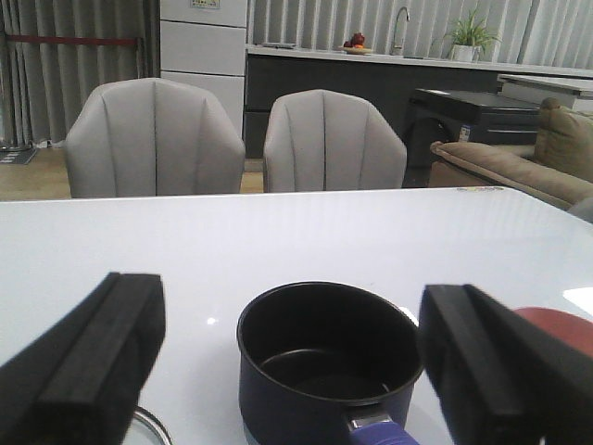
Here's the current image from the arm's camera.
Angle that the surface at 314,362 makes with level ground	2°
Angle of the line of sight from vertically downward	67°
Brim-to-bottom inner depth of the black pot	8.3 centimetres
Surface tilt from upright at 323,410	4°
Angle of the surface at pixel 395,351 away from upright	3°
